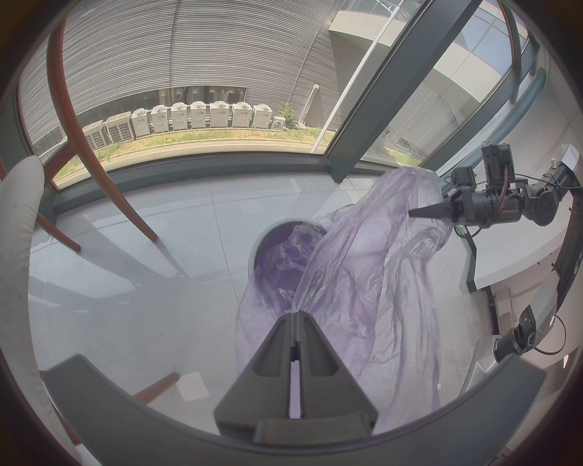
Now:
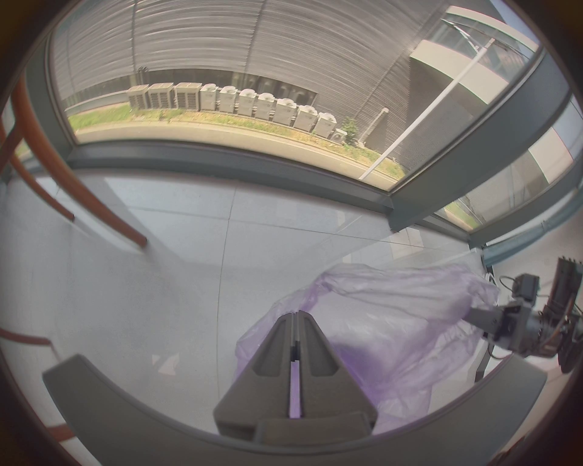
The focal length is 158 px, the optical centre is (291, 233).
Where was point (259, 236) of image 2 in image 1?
[239, 212]
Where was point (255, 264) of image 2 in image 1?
[243, 231]
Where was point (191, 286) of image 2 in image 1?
[203, 262]
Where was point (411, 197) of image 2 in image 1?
[342, 152]
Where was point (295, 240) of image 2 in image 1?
[265, 207]
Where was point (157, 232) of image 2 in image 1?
[162, 235]
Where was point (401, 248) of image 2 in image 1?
[348, 192]
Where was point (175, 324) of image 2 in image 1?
[201, 294]
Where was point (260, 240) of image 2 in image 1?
[241, 214]
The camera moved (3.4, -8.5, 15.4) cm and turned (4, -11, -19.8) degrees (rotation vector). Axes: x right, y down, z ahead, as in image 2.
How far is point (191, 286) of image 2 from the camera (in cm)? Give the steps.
Same point in image 1: (203, 262)
Lens distortion: too large to triangulate
Depth by eye ~ 31.4 cm
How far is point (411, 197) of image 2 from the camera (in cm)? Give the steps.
Same point in image 1: (342, 152)
Lens distortion: too large to triangulate
Depth by eye ~ 51.8 cm
